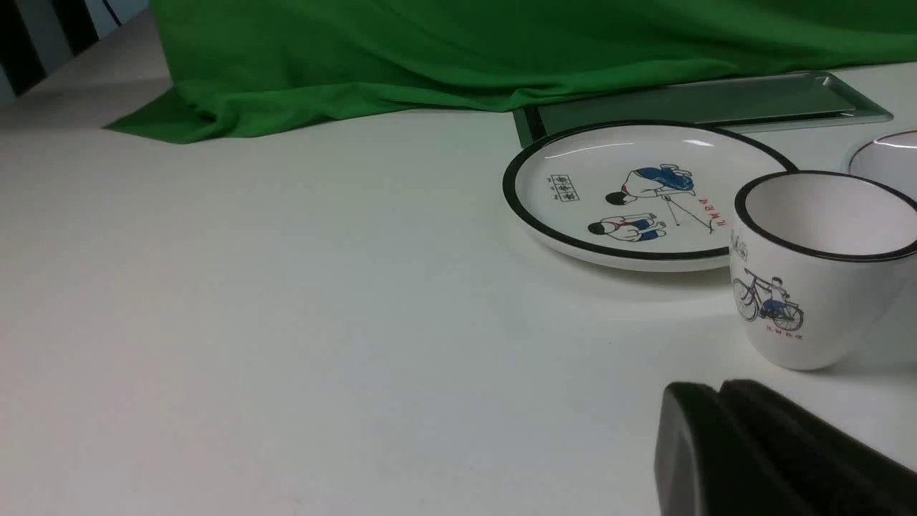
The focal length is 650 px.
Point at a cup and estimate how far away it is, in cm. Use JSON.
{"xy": [839, 294], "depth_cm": 26.1}
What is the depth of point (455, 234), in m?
0.43
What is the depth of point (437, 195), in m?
0.48
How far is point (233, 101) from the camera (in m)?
0.58
